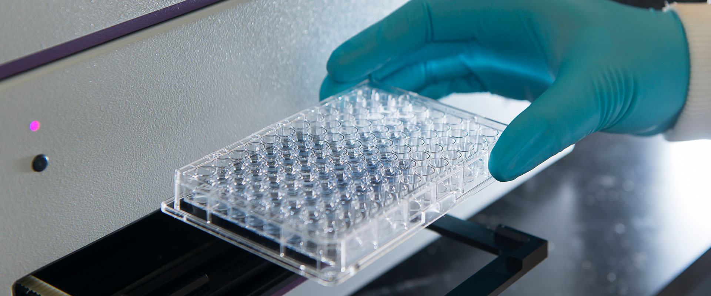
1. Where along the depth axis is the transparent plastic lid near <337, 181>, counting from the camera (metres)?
0.38 m
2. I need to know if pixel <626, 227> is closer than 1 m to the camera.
Yep
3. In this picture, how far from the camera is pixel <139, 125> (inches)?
15 in
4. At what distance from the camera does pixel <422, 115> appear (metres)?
0.44 m
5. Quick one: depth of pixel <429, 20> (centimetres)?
50 cm
